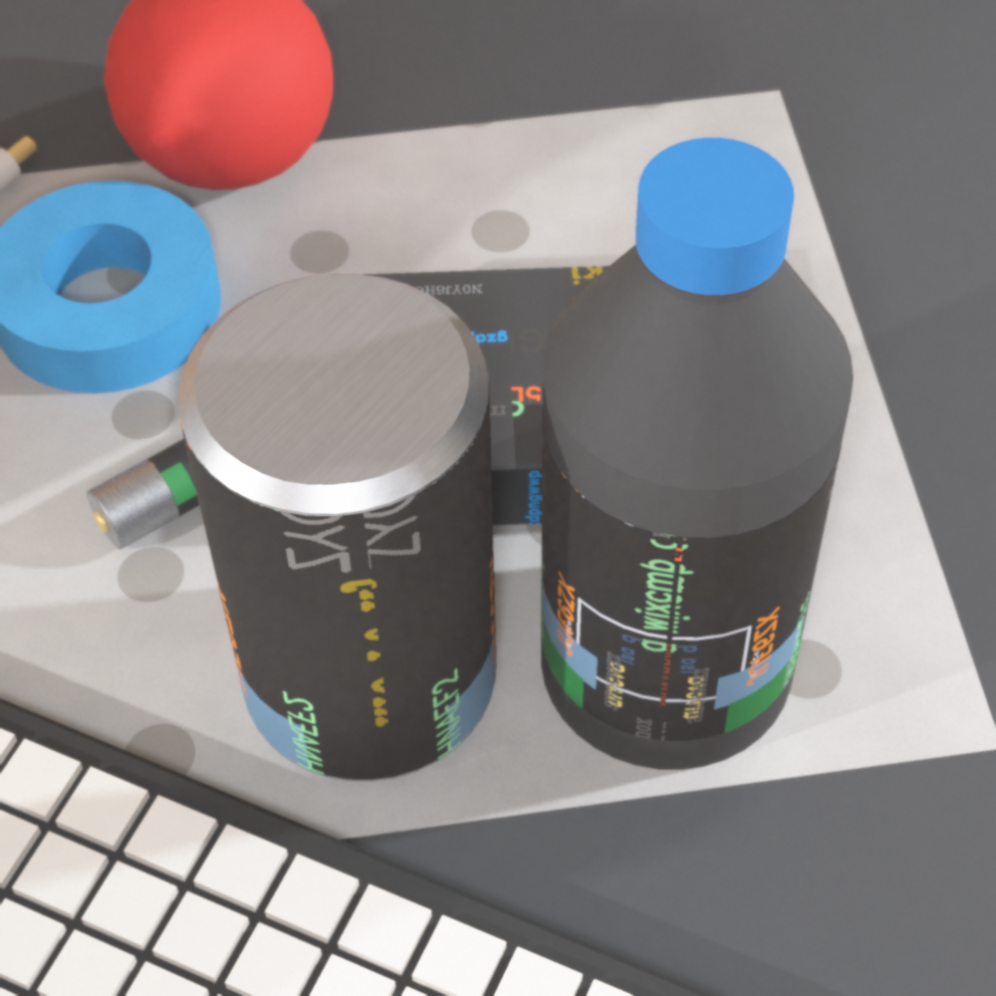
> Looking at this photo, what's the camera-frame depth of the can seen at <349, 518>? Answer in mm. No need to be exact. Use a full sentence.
The can seen at <349, 518> sits 400 millimetres from the camera.
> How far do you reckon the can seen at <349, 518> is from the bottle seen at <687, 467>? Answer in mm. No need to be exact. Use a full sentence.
The actual distance between the can seen at <349, 518> and the bottle seen at <687, 467> is close to 70 millimetres.
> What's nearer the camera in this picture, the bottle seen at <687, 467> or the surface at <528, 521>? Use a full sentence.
Weighing the bottle seen at <687, 467> against the surface at <528, 521> for camera distance, the nearer is the bottle seen at <687, 467>.
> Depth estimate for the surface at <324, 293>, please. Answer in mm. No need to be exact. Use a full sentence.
From the look of it, the surface at <324, 293> is 428 millimetres from the camera.
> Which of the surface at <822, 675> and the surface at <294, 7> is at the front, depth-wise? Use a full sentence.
Between the surface at <822, 675> and the surface at <294, 7>, the one that comes first in depth is the surface at <822, 675>.
